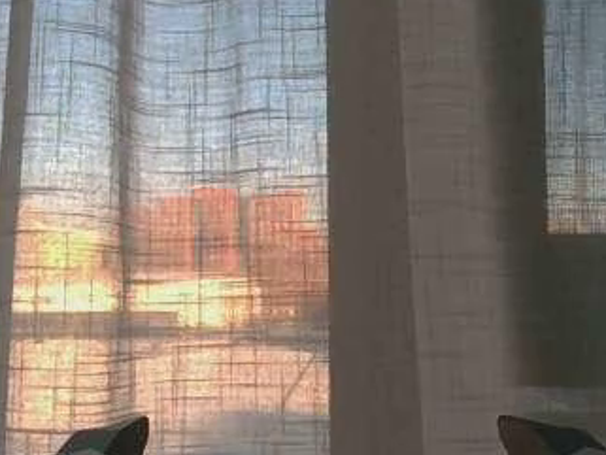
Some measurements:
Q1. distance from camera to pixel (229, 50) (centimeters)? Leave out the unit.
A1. 134

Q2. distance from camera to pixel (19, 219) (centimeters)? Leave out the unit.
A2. 132

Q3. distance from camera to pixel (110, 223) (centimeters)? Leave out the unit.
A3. 131

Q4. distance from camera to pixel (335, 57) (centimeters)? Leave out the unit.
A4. 132

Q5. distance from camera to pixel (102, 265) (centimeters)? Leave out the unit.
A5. 130

